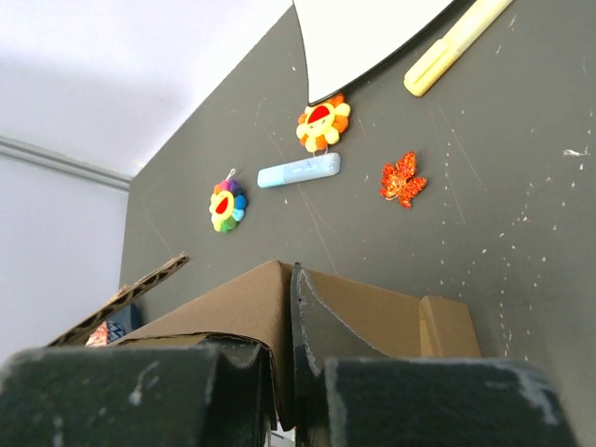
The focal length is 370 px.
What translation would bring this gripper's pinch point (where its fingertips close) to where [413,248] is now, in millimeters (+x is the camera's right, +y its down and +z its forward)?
(96, -3, 144)

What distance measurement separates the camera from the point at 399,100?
0.338 meters

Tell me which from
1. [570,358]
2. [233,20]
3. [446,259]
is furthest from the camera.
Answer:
[233,20]

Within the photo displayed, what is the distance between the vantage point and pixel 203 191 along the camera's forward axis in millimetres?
581

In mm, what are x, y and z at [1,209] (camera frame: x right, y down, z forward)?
(-582, -33, 708)

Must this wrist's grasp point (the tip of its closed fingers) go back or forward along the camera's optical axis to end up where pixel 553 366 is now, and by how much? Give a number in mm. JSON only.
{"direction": "forward", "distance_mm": 62}

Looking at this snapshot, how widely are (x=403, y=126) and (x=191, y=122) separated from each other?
478 millimetres

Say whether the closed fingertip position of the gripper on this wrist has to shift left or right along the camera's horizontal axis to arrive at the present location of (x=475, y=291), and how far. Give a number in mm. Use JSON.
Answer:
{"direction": "right", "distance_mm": 127}

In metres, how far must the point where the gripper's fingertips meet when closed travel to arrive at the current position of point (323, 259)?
0.215

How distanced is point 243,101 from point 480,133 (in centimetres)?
37.7

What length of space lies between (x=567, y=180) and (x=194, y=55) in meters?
0.580

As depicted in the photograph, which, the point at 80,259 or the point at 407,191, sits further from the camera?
the point at 80,259

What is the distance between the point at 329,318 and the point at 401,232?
0.225 metres

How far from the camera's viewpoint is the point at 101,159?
83.3cm

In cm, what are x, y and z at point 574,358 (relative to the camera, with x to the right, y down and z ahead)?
(15.7, 7.5, 20.5)

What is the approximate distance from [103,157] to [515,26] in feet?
2.700

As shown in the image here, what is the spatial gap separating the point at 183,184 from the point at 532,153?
1.766 ft

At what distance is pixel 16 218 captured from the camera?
0.719 meters

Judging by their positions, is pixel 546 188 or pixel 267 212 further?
pixel 267 212

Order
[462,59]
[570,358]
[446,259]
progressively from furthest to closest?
[462,59] → [446,259] → [570,358]

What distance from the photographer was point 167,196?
686mm

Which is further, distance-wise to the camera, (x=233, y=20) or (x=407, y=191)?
(x=233, y=20)

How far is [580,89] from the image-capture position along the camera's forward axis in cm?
23.3

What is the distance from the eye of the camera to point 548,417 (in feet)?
0.099

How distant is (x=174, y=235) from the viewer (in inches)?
24.49

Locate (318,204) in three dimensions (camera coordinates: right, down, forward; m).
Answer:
(0.021, -0.023, 0.385)

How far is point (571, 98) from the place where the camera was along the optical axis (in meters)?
0.235
